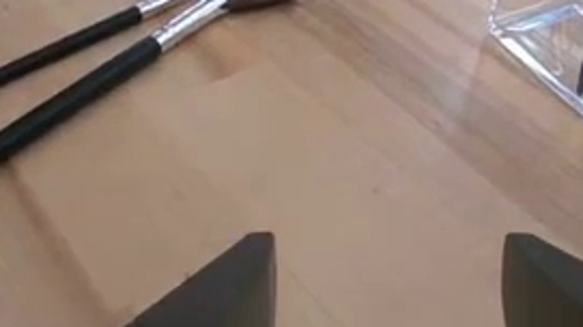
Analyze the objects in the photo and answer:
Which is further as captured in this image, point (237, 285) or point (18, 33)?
point (18, 33)

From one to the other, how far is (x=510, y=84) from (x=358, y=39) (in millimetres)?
59

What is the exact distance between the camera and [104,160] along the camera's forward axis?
0.695ft

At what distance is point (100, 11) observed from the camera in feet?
0.88

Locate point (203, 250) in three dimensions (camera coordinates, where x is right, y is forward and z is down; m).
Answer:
(-0.023, 0.188, 0.023)

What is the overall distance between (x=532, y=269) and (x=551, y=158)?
13.5 cm

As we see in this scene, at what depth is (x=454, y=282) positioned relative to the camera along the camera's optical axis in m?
0.18

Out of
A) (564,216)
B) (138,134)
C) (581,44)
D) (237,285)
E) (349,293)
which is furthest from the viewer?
(581,44)

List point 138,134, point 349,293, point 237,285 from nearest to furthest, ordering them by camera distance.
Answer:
point 237,285 → point 349,293 → point 138,134

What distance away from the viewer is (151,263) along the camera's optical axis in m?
0.18

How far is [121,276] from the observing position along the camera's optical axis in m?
0.18

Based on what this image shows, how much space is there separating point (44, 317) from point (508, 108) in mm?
157

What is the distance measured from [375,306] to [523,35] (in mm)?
139

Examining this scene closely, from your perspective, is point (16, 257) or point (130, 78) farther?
point (130, 78)

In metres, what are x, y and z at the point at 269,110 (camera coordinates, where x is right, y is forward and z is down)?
(-0.007, 0.229, -0.017)

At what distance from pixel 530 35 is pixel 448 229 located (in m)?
0.11

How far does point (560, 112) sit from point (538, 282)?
15.9 centimetres

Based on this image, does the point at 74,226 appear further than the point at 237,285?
Yes

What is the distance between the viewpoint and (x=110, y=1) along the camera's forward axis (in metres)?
0.28

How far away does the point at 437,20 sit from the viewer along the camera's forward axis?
0.27 metres

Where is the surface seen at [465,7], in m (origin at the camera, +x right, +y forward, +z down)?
(0.071, 0.280, -0.064)

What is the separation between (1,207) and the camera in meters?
0.20

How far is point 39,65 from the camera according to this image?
0.24 m
